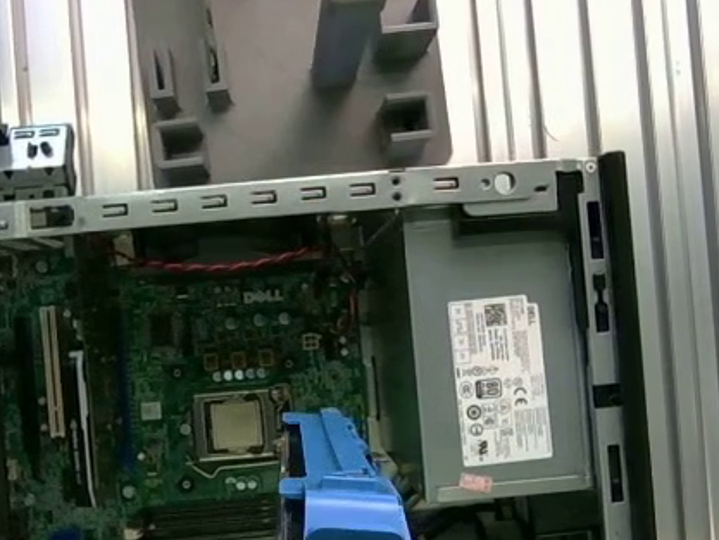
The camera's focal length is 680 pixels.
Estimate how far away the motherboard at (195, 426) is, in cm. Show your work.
Physical size ≈ 24.1 cm
Endpoints: (5, 441), (367, 414)
Apparent size = √((367 - 5)² + (441 - 414)²) = 363 px
Distance from the camera = focal length · physical size / apparent size = 680 · 24.1 / 363 = 45.1 cm
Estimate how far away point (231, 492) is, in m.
0.453
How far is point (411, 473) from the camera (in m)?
0.349
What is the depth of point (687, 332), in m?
0.482
